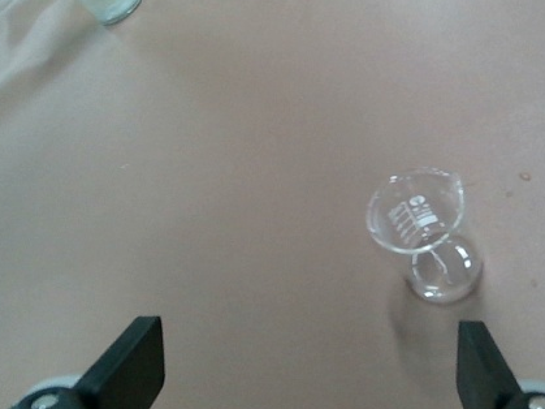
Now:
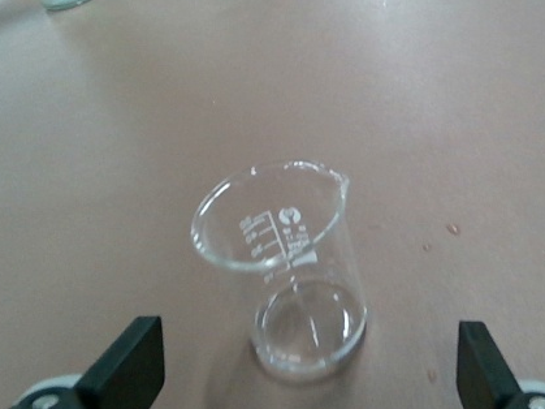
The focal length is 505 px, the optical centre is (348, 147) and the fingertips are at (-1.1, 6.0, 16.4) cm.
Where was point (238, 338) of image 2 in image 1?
[399, 280]
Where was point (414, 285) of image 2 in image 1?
[507, 224]
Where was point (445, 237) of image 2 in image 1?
[520, 184]
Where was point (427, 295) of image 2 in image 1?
[517, 229]
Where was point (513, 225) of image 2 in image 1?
out of view
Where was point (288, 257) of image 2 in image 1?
[417, 223]
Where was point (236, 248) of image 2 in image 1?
[388, 229]
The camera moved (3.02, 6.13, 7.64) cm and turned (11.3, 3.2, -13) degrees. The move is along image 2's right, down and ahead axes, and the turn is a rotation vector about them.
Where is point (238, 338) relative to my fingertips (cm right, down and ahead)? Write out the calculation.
Same point in image 1: (399, 280)
Lens distortion: small
Without the rotation = (399, 280) rotated by (-11.3, -3.2, 13) degrees = (328, 398)
Shift in x = 328 − 238 = 90 px
Pixels from centre = 328 − 348 = -20 px
Depth = (focal length × move right − pixels from centre × move ahead) / shift = (505 × 3.02 − (-20) × 7.64) / 90 = (1525.1 − (-152.8)) / 90 = 1677.9 / 90 = 18.6 cm
Right of the camera = (x − centre x) × depth / focal length = (238 − 348) × 18.6 / 505 = -4.1 cm
Down from the camera = (y − centre y) × depth / focal length = (338 − 147) × 18.6 / 505 = 7.0 cm
From the fingertips = (right, down, depth) − fingertips = (-4.1, 7.0, 18.6) − (-1.1, 6.0, 16.4) = (-3.0, 1.0, 2.2) cm
Between the fingers? no
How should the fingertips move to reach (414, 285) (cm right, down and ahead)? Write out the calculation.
Same point in image 1: (507, 224)
Lens distortion: small
Without the rotation = (507, 224) rotated by (-11.3, -3.2, 13) degrees = (451, 361)
Shift in y = 361 − 285 = 76 px
Pixels from centre = 361 − 147 = 214 px
Depth = (focal length × move down − pixels from centre × move ahead) / shift = (505 × 6.13 − 214 × 7.64) / 76 = (3095.65 − 1634.96) / 76 = 1460.69 / 76 = 19.2 cm
Right of the camera = (x − centre x) × depth / focal length = (414 − 348) × 19.2 / 505 = 2.5 cm
Down from the camera = (y − centre y) × depth / focal length = (285 − 147) × 19.2 / 505 = 5.2 cm
From the fingertips = (right, down, depth) − fingertips = (2.5, 5.2, 19.2) − (-1.1, 6.0, 16.4) = (3.6, -0.8, 2.8) cm
Between the fingers? no
